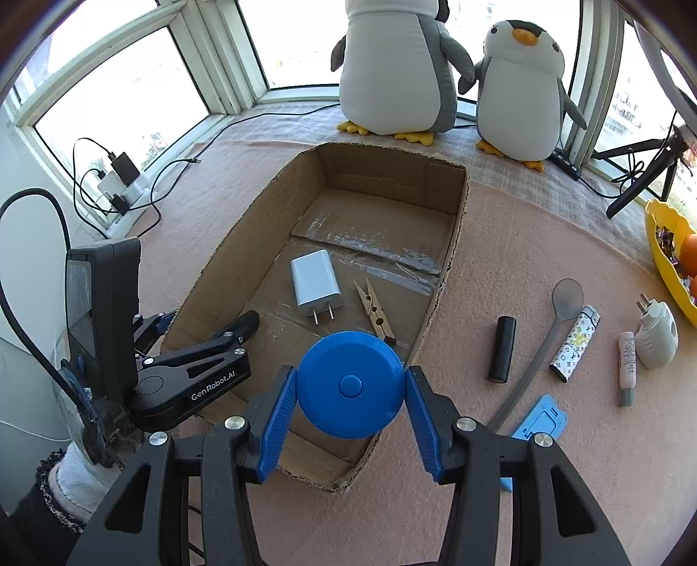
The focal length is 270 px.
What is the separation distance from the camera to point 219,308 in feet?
0.71

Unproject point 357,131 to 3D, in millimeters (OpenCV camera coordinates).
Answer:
(12, -265, 357)

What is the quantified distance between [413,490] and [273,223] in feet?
0.85

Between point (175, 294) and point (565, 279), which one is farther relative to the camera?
point (175, 294)

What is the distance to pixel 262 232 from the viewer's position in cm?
23.6

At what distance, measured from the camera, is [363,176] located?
0.26 metres

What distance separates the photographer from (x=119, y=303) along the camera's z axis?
0.09 metres

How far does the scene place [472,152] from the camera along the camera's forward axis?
304 mm

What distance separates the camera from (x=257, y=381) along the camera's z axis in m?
0.21

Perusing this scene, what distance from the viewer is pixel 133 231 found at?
360mm

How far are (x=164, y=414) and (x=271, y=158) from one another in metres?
0.38

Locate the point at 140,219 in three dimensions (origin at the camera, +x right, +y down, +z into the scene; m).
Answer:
(-0.392, -0.156, 0.372)

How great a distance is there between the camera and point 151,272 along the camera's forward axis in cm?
29.9

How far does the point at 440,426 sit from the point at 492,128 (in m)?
0.36

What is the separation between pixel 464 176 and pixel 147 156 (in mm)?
626

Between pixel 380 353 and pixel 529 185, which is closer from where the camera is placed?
pixel 380 353

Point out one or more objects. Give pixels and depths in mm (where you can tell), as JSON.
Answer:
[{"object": "white charger", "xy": [315, 279], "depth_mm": 214}, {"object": "patterned lighter", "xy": [575, 344], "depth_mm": 168}, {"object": "grey spoon", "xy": [562, 301], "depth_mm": 190}, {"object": "cardboard box", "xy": [392, 174], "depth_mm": 244}, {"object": "black cylinder", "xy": [503, 348], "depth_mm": 177}, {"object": "small tube", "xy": [626, 366]}]

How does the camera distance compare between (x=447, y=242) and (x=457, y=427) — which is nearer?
(x=457, y=427)
